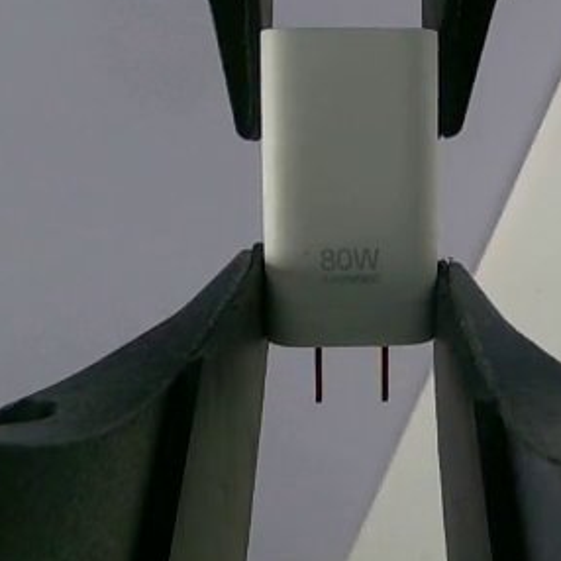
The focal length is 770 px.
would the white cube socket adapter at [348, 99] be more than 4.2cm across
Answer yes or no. no
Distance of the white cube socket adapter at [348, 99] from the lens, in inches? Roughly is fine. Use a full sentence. The distance from the camera to the white cube socket adapter at [348, 99] is 5in.
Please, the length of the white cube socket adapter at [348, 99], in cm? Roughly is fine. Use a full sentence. From one end to the other, the white cube socket adapter at [348, 99] is roughly 5cm.
